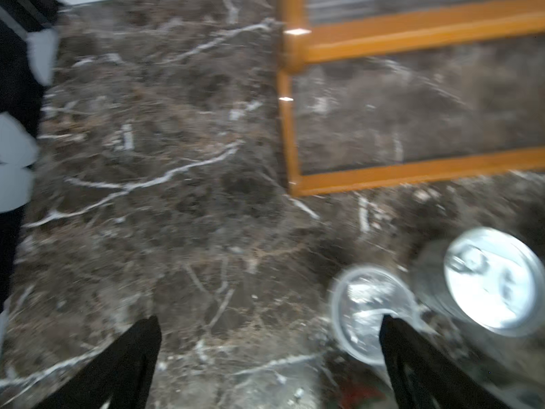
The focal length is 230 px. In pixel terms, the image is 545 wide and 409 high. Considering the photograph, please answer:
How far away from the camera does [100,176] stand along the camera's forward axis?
298 mm

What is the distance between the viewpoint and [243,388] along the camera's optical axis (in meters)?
0.231

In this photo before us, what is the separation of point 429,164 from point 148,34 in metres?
0.435

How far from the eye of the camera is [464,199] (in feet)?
0.864

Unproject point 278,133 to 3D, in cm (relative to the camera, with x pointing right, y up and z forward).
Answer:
(0.8, 8.7, 29.7)

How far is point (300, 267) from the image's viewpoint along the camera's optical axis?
0.256 metres

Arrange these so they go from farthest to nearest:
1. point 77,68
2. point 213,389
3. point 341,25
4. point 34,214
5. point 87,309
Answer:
point 77,68, point 34,214, point 87,309, point 213,389, point 341,25

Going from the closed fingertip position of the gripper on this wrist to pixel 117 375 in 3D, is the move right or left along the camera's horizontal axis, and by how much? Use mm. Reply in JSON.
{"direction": "left", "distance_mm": 46}

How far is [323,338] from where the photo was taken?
238 mm

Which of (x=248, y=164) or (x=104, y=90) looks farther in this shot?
(x=104, y=90)

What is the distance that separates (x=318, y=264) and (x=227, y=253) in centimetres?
10.4

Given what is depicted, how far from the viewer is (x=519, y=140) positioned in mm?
275

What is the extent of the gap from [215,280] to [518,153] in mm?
357

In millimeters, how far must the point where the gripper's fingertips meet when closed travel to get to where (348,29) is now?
156

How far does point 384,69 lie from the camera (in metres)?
0.310

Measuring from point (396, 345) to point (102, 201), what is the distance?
13.21 inches

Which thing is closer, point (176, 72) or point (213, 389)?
point (213, 389)

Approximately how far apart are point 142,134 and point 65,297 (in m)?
0.204

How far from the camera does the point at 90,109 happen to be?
324mm

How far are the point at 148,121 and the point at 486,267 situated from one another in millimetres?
402

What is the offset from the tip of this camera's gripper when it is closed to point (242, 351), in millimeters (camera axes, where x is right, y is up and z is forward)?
(-30, -94, 143)

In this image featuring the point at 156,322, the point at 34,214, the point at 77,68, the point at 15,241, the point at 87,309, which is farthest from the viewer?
the point at 77,68

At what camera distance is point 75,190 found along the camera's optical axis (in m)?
0.295

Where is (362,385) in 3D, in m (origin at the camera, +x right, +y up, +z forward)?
(0.087, -0.164, 0.226)

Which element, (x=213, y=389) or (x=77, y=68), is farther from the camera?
(x=77, y=68)

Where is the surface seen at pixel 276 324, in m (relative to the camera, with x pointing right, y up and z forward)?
(0.004, -0.118, 0.244)

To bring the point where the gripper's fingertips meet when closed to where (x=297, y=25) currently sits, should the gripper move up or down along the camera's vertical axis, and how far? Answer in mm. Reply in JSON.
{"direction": "up", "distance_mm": 138}
